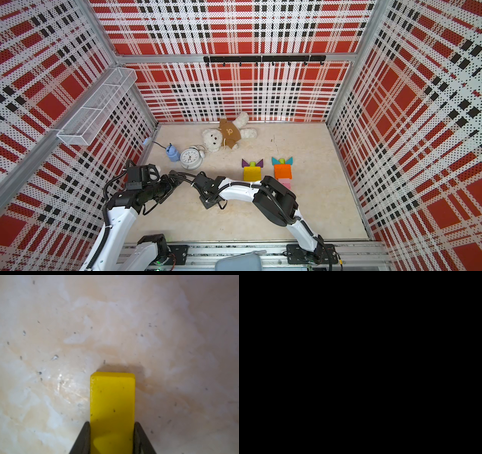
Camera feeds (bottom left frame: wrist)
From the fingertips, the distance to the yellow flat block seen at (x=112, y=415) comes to 1.5 centimetres.
